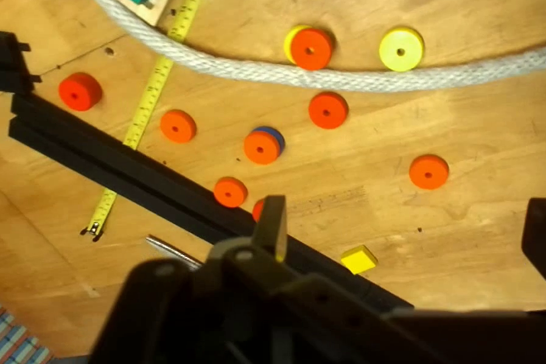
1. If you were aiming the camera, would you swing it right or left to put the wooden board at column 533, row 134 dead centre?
right
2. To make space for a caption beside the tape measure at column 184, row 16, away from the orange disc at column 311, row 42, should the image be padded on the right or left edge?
left
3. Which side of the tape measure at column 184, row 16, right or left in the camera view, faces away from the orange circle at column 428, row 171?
left
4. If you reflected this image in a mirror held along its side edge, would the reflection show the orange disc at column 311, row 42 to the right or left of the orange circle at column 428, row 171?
right
